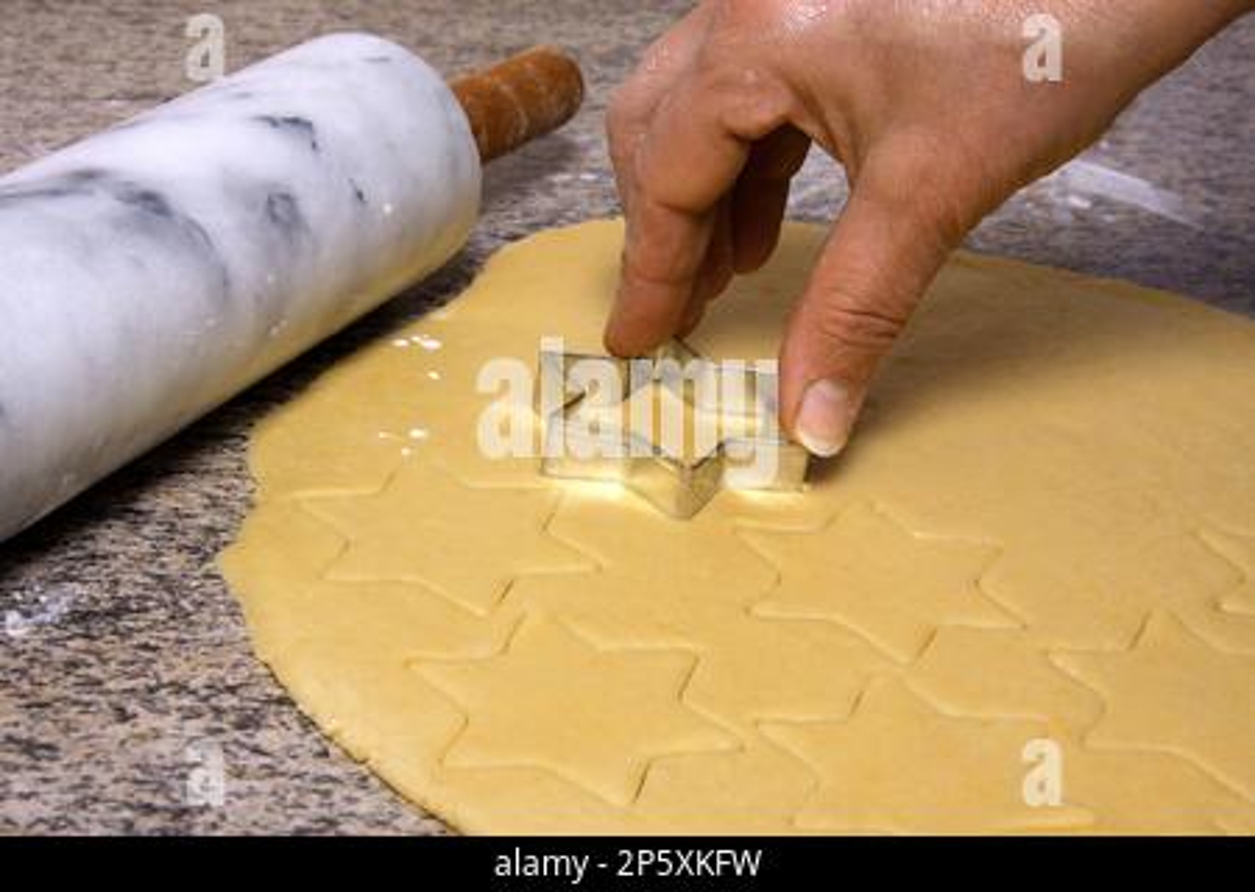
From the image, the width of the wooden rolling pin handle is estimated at 1.0 inches.
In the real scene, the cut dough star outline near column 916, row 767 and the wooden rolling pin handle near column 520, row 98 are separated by 14.3 inches, point to point.
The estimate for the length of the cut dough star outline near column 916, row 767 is 3.0 inches.
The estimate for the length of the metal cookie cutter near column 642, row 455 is 2.8 inches.
